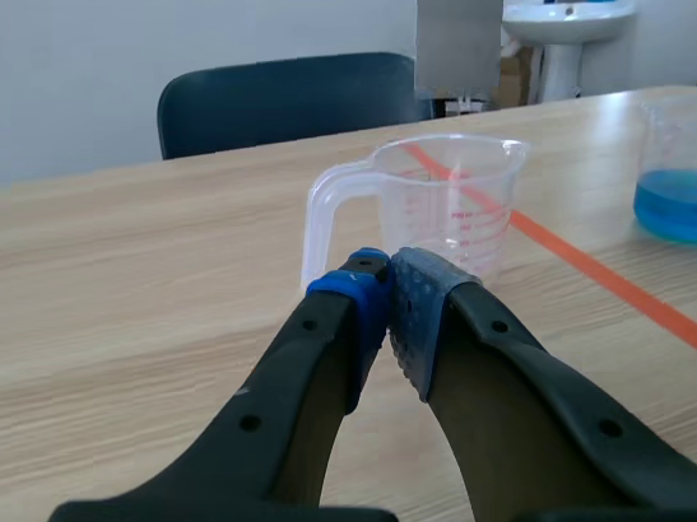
Okay, the dark chair @ <287, 98> versus the surface at <560, 61>: which one's closer to the camera? Answer in a sentence.
Answer:
It's the dark chair @ <287, 98>.
Checking: how far is the plate @ <459, 22> from the surface at <647, 1>? Tell me briefly.
Answer:
Somewhere around 99.4 inches.
the surface at <517, 364> or the surface at <356, 238> nearer to camera
Answer in a sentence.
Answer:
The surface at <517, 364> is in front.
Give me the depth of the plate @ <459, 22>. Tell me briefly.
Answer:
10.1 inches or so.
Hey, which is nearer the camera, the surface at <647, 1> or the surface at <334, 264>? Answer in a sentence.
Answer:
The surface at <334, 264> is closer.
Who's farther from the camera here, the surface at <28, 273> or the surface at <339, 135>? Tell me briefly.
Answer:
The surface at <339, 135>.
